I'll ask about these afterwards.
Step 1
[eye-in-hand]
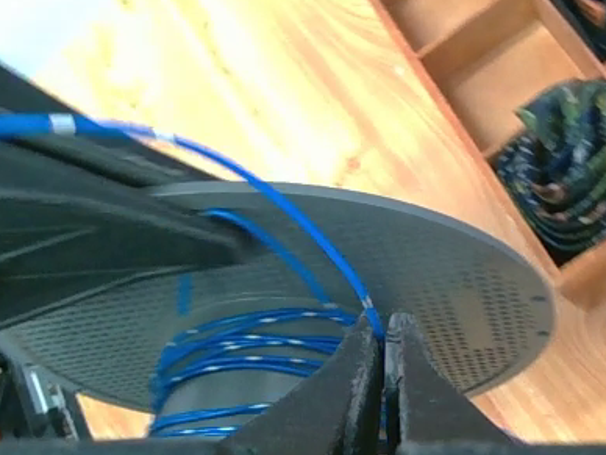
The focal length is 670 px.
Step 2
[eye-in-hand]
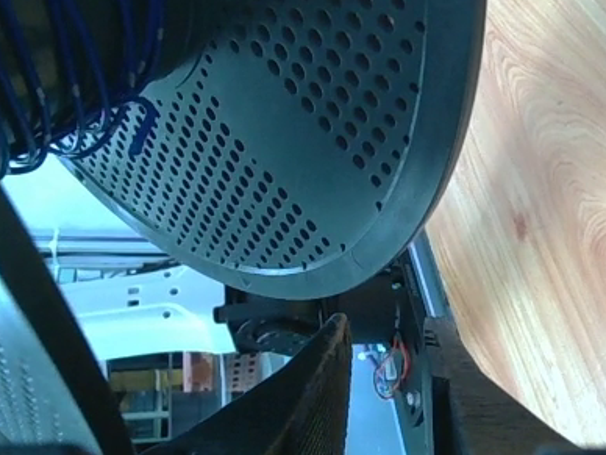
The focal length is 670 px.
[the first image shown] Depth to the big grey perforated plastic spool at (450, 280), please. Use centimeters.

Depth: 20.0 cm.

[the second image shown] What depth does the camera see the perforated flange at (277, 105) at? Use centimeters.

Its depth is about 13.4 cm.

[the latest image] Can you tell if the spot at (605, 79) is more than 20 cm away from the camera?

Yes

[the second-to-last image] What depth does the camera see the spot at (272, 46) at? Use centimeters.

It's 55.5 cm away.

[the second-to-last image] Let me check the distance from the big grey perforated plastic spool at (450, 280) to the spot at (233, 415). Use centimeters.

My estimate is 7.4 cm.

